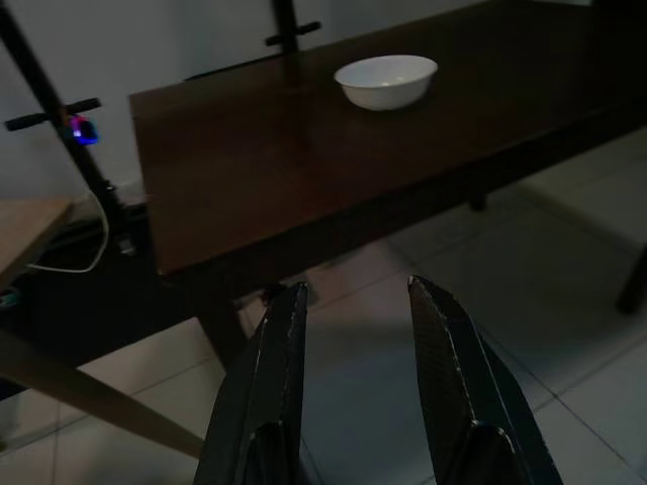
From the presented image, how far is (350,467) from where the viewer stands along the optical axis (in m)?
0.792

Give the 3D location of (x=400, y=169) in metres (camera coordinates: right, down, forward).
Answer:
(0.078, -0.075, 0.428)

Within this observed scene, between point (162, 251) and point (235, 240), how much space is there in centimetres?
7.2

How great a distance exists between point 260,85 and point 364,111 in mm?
291

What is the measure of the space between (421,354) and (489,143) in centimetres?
39.9

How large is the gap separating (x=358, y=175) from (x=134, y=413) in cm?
51.7

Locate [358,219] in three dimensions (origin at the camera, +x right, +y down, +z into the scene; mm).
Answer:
(31, -21, 401)

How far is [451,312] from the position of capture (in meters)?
0.088

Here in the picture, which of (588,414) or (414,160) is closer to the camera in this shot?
(414,160)

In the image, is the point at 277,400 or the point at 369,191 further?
the point at 369,191

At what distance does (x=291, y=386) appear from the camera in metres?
0.073

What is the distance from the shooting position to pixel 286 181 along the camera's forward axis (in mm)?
446

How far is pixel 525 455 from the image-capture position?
6.2 cm

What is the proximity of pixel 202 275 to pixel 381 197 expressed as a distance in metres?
0.183

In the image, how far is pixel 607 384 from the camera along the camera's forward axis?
834 millimetres

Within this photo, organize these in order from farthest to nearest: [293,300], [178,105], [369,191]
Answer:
[178,105] → [369,191] → [293,300]

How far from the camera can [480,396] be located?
6.9 cm

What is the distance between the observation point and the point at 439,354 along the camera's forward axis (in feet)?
0.274

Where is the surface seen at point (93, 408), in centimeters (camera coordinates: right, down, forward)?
(-32.3, 23.4, 56.9)

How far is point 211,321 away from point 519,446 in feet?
1.230

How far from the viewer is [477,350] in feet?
0.256

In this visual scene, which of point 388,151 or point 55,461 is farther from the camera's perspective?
point 55,461

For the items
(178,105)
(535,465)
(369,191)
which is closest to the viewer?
(535,465)
